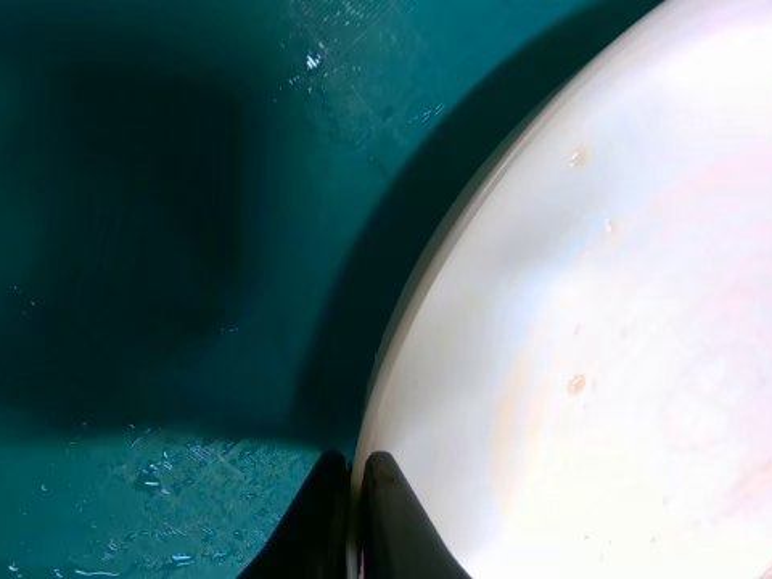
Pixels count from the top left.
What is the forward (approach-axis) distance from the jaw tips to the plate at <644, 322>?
about 2.4 centimetres
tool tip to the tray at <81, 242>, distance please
about 6.1 centimetres
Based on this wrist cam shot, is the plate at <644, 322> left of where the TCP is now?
no
